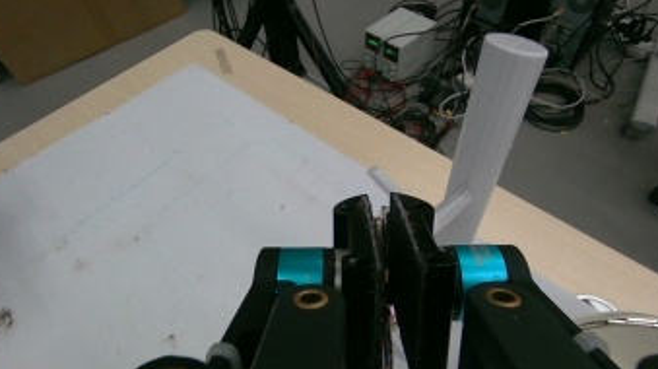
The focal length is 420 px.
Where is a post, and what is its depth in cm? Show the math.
Position in the image: (495, 119)
Edge pixels: (458, 134), (510, 149)
Size in pixels = sqrt((510 - 458)^2 + (149 - 134)^2) = 54 px
Real size: about 2.1 cm
Distance = focal length * real size / size in pixels = 420 * 2.1 / 54 = 16.3 cm
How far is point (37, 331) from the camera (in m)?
0.360
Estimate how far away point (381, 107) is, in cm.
148.0
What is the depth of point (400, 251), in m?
0.092
